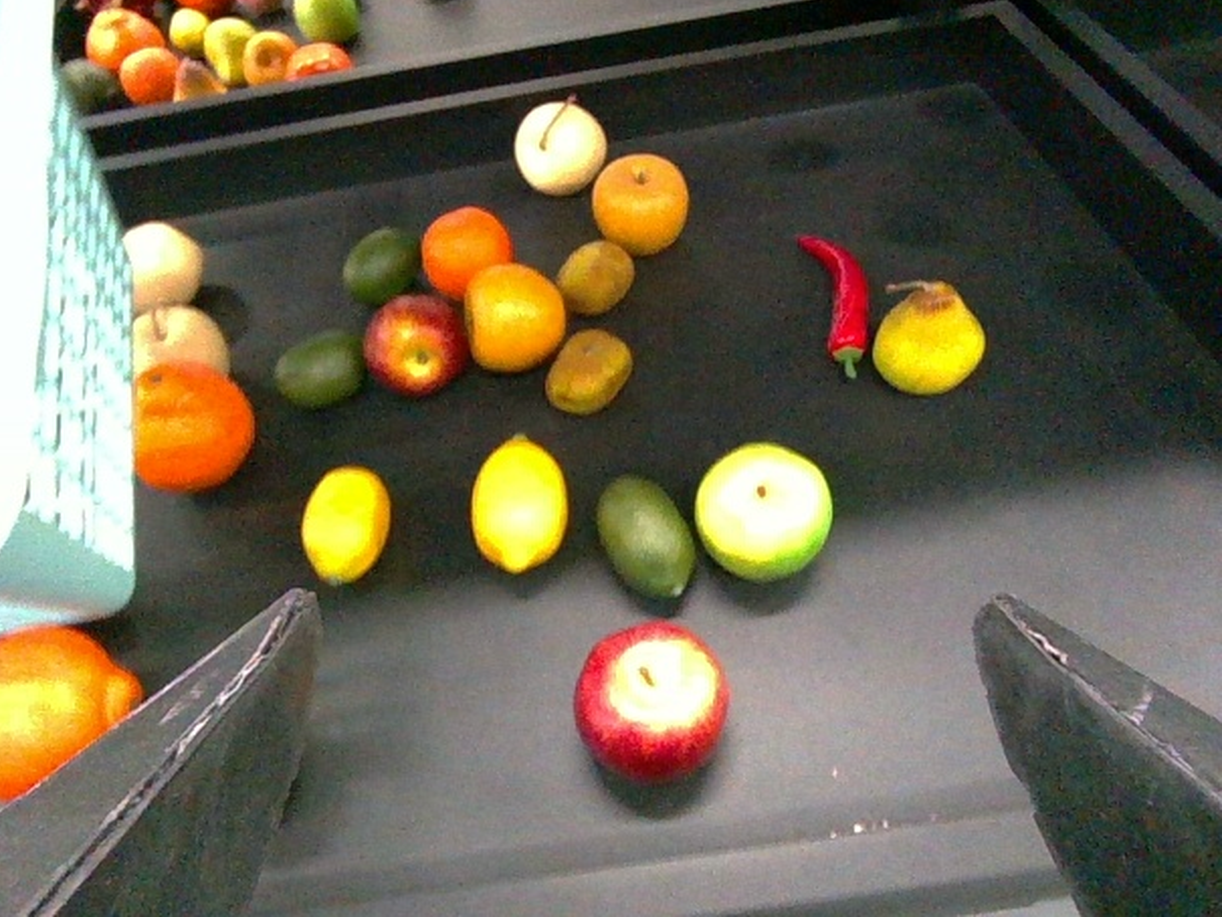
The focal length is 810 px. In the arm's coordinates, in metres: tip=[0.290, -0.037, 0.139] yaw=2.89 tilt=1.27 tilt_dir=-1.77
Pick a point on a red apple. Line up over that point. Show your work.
Red apple: at (653, 699)
Spot straight below the gripper: below the image
Error right in the image ≈ -0.014 m
Error up in the image ≈ 0.132 m
Image right, in the arm's axes = (cos(yaw), sin(yaw)) = (cos(2.89), sin(2.89)) = (-0.969, 0.249)
Image up, in the arm's axes = (-sin(yaw), cos(yaw)) = (-0.249, -0.969)
Move = error right × image right + error up × image up = -0.014 × (-0.969, 0.249) + 0.132 × (-0.249, -0.969) = (-0.019, -0.131) m
Goal = tip + move = (0.290, -0.037) + (-0.019, -0.131) = (0.271, -0.168) m
Distance to move = √((-0.019)² + (-0.131)²) = 0.132 m
Lined up already (within 0.02 m)? 0.132 ≥ 0.02, so no
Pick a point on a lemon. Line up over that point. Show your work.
Lemon: at (518, 503)
Spot straight below the gripper: below the image
Error right in the image ≈ -0.095 m
Error up in the image ≈ 0.272 m
Image right, in the arm's axes = (cos(yaw), sin(yaw)) = (cos(2.89), sin(2.89)) = (-0.969, 0.249)
Image up, in the arm's axes = (-sin(yaw), cos(yaw)) = (-0.249, -0.969)
Move = error right × image right + error up × image up = -0.095 × (-0.969, 0.249) + 0.272 × (-0.249, -0.969) = (0.024, -0.287) m
Goal = tip + move = (0.290, -0.037) + (0.024, -0.287) = (0.314, -0.324) m
Distance to move = √(0.024² + (-0.287)²) = 0.288 m
Lined up already (within 0.02 m)? 0.288 ≥ 0.02, so no
